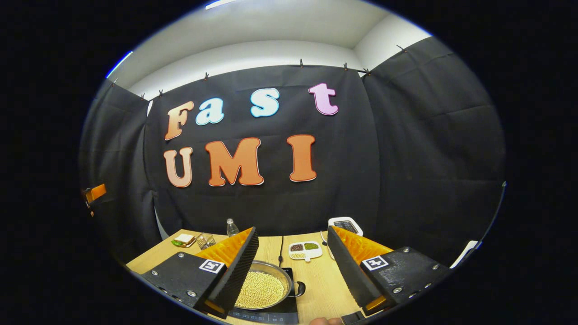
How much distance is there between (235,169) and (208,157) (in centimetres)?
19.7

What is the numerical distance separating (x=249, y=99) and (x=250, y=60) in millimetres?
526

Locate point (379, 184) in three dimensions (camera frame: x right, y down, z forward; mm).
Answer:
(608, 143, 838)

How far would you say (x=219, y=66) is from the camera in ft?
2.709

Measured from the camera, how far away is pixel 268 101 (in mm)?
811

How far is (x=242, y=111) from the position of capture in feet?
2.638

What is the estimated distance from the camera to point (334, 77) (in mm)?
845

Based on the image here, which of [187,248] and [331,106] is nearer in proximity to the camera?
[187,248]

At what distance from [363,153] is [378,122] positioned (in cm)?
29.2

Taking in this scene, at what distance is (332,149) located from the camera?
0.836 meters

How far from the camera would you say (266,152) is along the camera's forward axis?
0.813 m

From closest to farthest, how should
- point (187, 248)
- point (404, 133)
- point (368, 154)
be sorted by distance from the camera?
1. point (187, 248)
2. point (404, 133)
3. point (368, 154)

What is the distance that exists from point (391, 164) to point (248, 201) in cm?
92.7

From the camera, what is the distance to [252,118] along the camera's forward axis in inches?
31.80

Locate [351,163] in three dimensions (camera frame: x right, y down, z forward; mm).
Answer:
(383, -15, 841)

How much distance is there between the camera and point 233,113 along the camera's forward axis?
2.624 feet

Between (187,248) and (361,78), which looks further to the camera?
(361,78)
